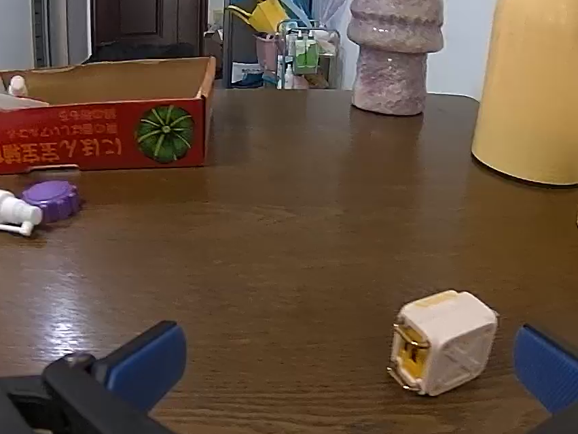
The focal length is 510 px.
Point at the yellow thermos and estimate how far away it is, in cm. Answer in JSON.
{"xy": [551, 43], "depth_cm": 46.3}
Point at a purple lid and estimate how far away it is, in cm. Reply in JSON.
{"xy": [51, 200], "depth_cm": 36.4}
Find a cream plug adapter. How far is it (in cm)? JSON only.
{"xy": [444, 342], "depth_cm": 23.1}
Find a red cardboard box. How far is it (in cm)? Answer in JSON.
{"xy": [66, 141], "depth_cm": 43.9}
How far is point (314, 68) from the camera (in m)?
2.110
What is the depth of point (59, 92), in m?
0.614
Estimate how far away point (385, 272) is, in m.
0.351
